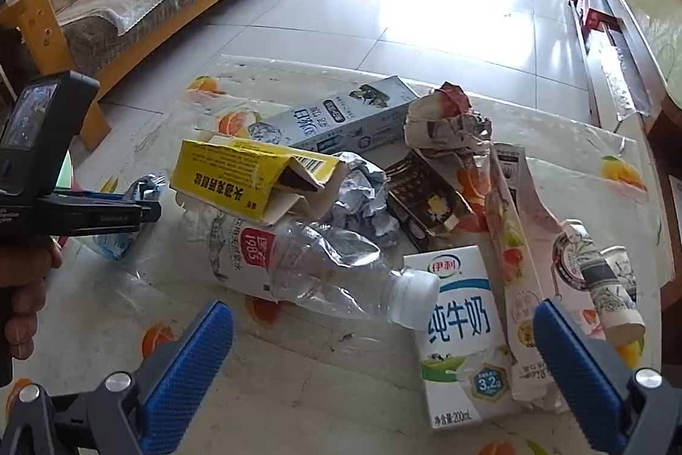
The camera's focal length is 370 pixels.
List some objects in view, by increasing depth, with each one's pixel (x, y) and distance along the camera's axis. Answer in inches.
1. white milk carton: [463, 351]; 7.5 in
2. clear plastic bottle: [326, 269]; 7.5 in
3. yellow cardboard box: [260, 183]; 8.0 in
4. pink paper packaging: [536, 264]; 8.3 in
5. crumpled plastic wrapper: [359, 207]; 9.7 in
6. crumpled plastic wrapper: [444, 120]; 10.9 in

